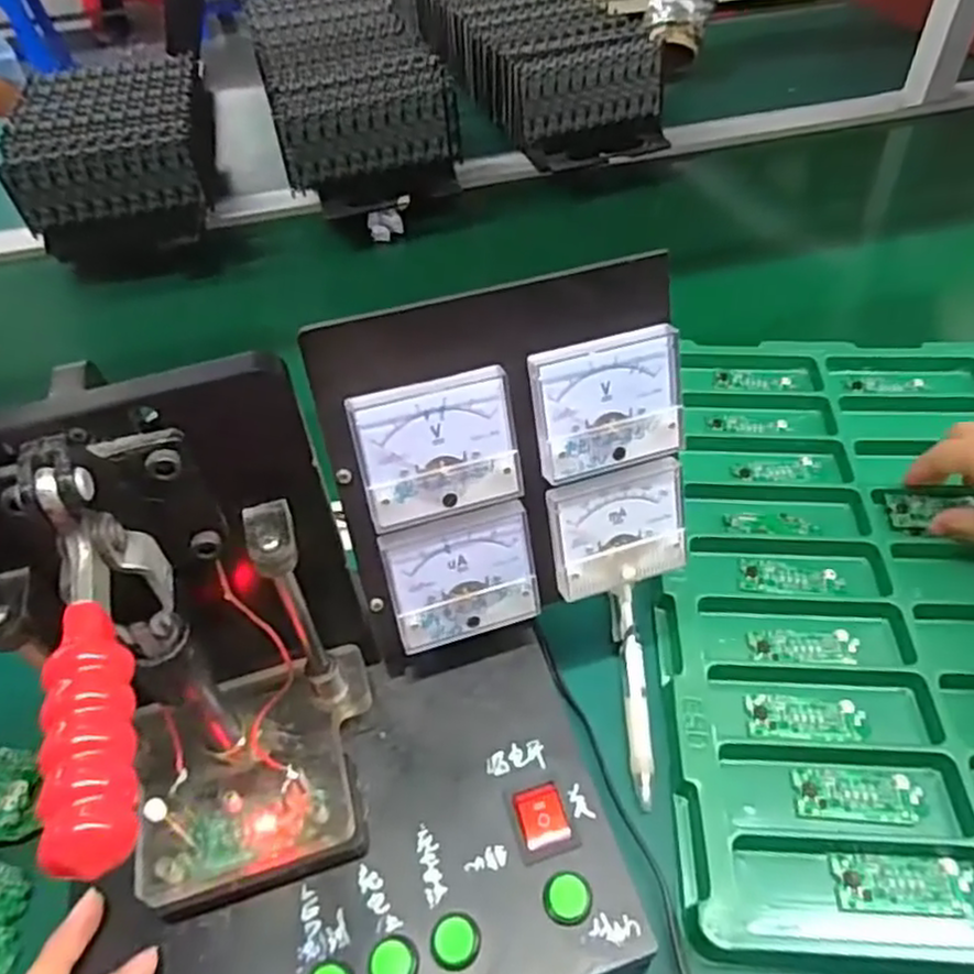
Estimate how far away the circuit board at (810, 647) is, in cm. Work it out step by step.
Edge pixels: (747, 645), (860, 647)
True size ≈ 6.2 cm
Apparent size = √((860 - 747)² + (647 - 645)²) = 113 px
Focal length ≈ 760 px
Depth = focal length × true size / apparent size = 760 × 6.2 / 113 = 41.7 cm
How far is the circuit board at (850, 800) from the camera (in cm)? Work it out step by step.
Edge pixels: (792, 791), (924, 799)
True size ≈ 6.3 cm
Apparent size = √((924 - 792)² + (799 - 791)²) = 132 px
Depth = focal length × true size / apparent size = 760 × 6.3 / 132 = 36.3 cm
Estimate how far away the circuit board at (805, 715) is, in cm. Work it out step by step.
Edge pixels: (745, 714), (866, 722)
True size ≈ 6.1 cm
Apparent size = √((866 - 745)² + (722 - 714)²) = 121 px
Depth = focal length × true size / apparent size = 760 × 6.1 / 121 = 38.3 cm
